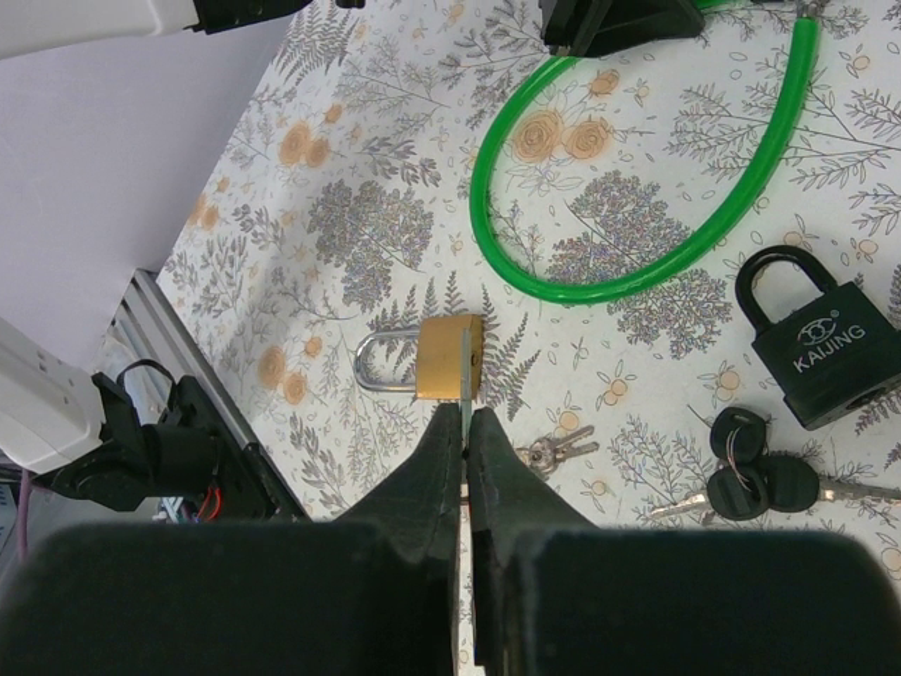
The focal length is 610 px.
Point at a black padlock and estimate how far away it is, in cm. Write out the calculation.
Pixel: (836, 355)
Opposite edges: (775, 246), (869, 402)
Span in the image = sqrt((869 - 775)^2 + (402 - 246)^2) = 182 px
Real span: about 8.7 cm
Distance from the camera = focal length * real span / span in the image = 610 * 8.7 / 182 = 29.2 cm
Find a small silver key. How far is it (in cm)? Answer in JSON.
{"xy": [546, 451], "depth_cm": 36.7}
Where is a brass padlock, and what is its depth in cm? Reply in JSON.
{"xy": [438, 334], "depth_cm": 41.7}
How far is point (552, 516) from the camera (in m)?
0.082
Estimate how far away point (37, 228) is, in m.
0.641
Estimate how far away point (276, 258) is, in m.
0.570
